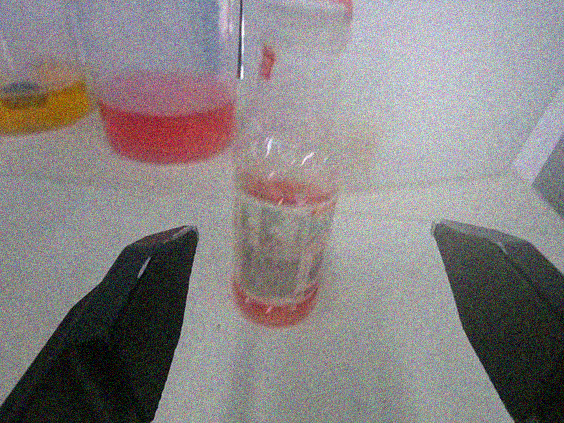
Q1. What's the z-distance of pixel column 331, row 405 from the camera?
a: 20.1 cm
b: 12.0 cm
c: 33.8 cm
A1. a

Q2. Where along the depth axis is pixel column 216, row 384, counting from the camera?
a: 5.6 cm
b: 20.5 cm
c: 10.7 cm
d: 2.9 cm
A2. b

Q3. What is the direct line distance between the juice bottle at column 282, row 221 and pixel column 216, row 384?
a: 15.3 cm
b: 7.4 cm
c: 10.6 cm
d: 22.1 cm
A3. c

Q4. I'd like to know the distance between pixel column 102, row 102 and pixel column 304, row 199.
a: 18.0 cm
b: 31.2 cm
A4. b

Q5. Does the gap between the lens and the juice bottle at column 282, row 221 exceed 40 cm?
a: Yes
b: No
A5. b

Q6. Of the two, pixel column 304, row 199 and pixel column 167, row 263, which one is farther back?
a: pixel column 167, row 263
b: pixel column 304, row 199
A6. b

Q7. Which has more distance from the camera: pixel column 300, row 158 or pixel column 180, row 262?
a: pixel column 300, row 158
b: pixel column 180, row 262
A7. a

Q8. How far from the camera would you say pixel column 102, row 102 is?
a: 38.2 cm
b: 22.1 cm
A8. a

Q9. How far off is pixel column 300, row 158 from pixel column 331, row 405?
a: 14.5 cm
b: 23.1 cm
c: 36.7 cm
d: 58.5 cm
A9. a

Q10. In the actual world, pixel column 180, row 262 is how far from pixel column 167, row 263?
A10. 0.9 cm

